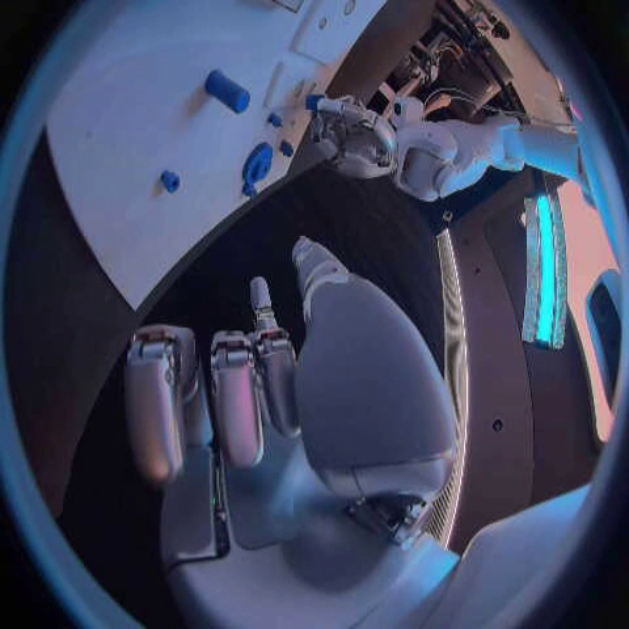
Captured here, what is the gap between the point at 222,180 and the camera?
0.199m

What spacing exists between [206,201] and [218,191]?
0.071 ft

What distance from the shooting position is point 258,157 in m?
0.219

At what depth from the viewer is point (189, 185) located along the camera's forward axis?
14.9 cm

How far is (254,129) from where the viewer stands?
17.9 cm

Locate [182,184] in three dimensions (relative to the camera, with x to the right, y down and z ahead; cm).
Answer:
(-13.3, -11.0, 13.8)

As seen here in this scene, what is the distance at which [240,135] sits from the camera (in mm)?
166

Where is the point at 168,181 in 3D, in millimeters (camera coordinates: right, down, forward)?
(-116, -88, 102)

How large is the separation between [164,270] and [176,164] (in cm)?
13.7

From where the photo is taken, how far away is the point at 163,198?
12.4 centimetres

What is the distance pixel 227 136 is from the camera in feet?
0.487

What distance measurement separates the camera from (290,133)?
0.259 m

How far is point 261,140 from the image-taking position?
21.1 cm

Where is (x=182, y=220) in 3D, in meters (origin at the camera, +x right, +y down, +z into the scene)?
(-0.160, -0.095, 0.178)
